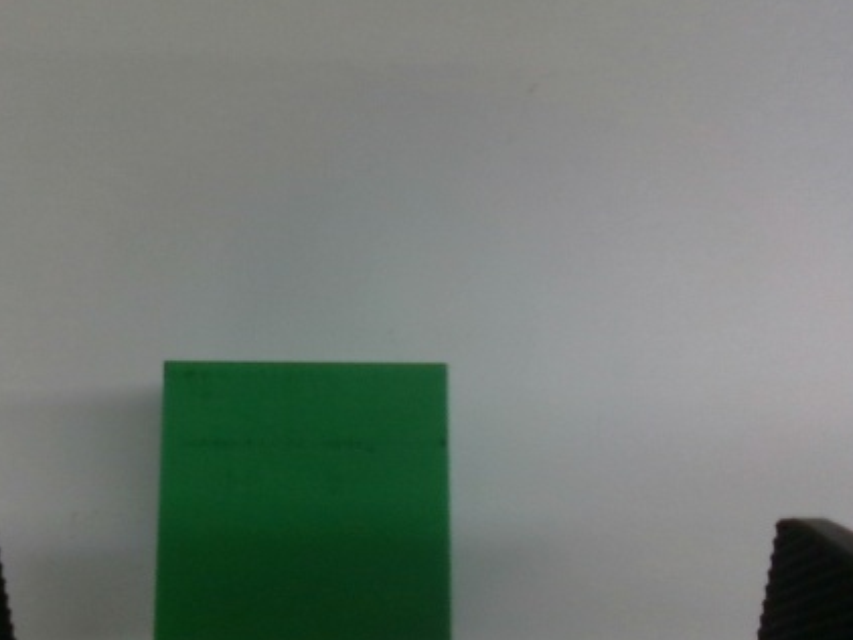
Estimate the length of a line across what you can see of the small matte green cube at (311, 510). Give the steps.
True span ≈ 4.5 cm
Edge pixels: (161, 510), (446, 510)
Span in pixels = 446 - 161 = 285 px
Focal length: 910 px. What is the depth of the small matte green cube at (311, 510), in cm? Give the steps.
Depth = focal length · true span / span in pixels = 910 · 4.5 / 285 = 14.4 cm
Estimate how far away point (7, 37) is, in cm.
20.5
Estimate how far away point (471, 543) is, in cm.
19.4
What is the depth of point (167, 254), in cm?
19.9
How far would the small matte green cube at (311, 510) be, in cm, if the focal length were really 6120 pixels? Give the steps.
Depth = focal length · true span / span in pixels = 6120 · 4.5 / 285 = 96.6 cm
